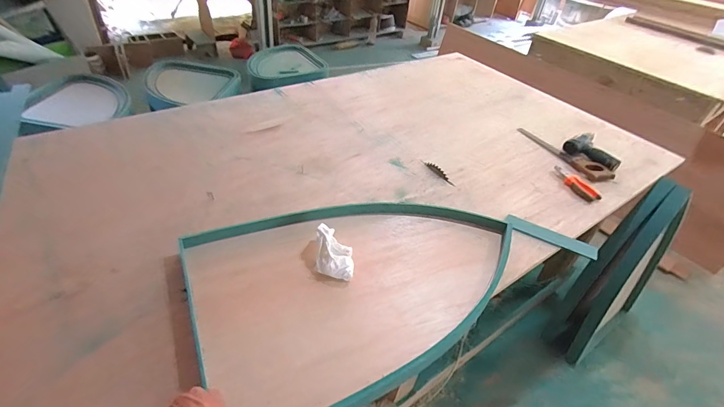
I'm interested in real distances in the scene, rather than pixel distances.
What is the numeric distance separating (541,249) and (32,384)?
1126mm

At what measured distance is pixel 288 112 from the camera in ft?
4.58

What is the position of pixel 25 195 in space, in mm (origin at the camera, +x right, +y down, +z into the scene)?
(-874, -22, 972)

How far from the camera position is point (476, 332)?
1.60m

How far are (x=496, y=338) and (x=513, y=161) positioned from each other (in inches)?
29.68

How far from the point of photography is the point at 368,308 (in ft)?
2.65

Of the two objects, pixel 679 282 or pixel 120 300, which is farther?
pixel 679 282

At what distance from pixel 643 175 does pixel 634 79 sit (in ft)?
4.16

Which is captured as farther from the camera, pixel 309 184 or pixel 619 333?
pixel 619 333

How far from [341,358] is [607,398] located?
4.532 feet

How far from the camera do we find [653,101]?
2.16 meters

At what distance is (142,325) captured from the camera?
74.4 cm

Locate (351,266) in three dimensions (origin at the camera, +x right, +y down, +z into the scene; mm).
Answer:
(-23, 142, 852)

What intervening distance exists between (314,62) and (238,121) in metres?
1.62

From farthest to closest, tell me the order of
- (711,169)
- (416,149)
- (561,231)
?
1. (711,169)
2. (416,149)
3. (561,231)

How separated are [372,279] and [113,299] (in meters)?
0.55

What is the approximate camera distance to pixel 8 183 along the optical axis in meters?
1.00

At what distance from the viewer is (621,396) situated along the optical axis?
5.023ft

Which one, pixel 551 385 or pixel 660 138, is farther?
pixel 660 138

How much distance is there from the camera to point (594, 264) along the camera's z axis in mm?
1440

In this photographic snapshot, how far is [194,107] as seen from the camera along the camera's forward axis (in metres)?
1.31

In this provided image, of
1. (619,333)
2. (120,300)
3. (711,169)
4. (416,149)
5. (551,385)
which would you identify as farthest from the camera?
(711,169)

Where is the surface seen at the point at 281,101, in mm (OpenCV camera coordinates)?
(-310, -397, 1451)
